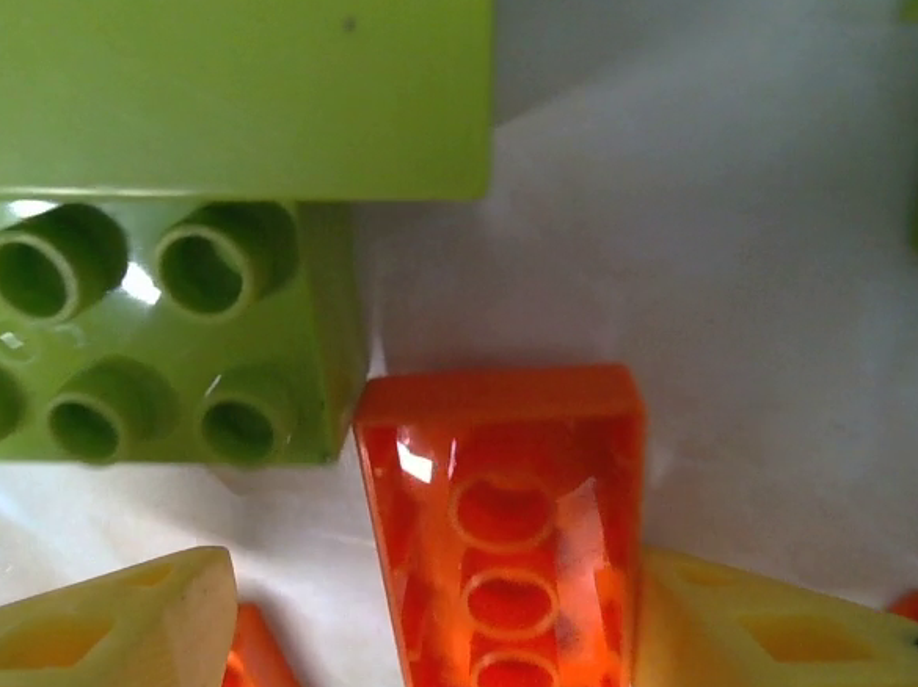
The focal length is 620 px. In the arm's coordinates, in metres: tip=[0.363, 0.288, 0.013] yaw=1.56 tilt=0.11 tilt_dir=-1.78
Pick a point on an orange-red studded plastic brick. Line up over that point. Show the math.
Orange-red studded plastic brick: pixel (501, 494)
Spot straight below the gripper: (426, 577)
Gap right in the picture ~ 0.010 m
Gap up in the picture ~ 0.021 m
Picture right, in the arm's axes = (cos(yaw), sin(yaw)) = (cos(1.56), sin(1.56)) = (0.011, 1.000)
Picture up, in the arm's axes = (-sin(yaw), cos(yaw)) = (-1.000, 0.011)
Move = gap right * picture right + gap up * picture up = 0.010 * (0.011, 1.000) + 0.021 * (-1.000, 0.011) = (-0.021, 0.010) m
Target = tip + move = (0.363, 0.288) + (-0.021, 0.010) = (0.342, 0.298) m
Length of the move = sqrt((-0.021)**2 + 0.010**2) = 0.023 m
Lined up to begin with (within 0.02 m)? 0.023 >= 0.02, so no
